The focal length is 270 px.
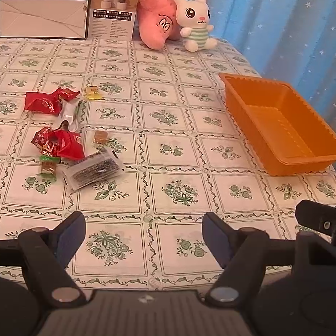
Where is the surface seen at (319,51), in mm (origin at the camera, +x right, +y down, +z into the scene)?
(676, -490, 970)

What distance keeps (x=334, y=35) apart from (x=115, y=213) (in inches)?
45.38

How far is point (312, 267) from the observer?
0.069 meters

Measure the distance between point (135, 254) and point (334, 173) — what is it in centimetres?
45.7

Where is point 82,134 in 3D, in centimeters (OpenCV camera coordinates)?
(-13.9, -5.5, 42.7)

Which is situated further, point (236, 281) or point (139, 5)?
point (139, 5)

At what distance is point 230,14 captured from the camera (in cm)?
89.5

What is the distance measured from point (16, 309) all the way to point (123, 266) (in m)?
0.260

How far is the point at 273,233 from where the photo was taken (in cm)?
37.4

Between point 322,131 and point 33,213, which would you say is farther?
point 322,131

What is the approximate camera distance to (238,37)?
3.253 ft

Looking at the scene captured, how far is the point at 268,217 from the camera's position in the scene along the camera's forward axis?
39.4 centimetres

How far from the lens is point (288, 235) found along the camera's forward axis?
14.79 inches

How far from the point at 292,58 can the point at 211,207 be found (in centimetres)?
91.3

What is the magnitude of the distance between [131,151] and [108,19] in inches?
18.78

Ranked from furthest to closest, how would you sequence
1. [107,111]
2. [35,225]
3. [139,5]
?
[139,5] > [107,111] > [35,225]

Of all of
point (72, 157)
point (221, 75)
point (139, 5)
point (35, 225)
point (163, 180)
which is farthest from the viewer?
point (139, 5)

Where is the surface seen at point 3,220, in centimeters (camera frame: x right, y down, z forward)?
(-20.3, 6.9, 29.0)

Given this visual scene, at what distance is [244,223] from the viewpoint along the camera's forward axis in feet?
1.237

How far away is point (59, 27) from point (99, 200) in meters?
0.560

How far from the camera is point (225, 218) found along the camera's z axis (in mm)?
376

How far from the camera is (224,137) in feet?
1.664

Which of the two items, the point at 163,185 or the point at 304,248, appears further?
the point at 163,185
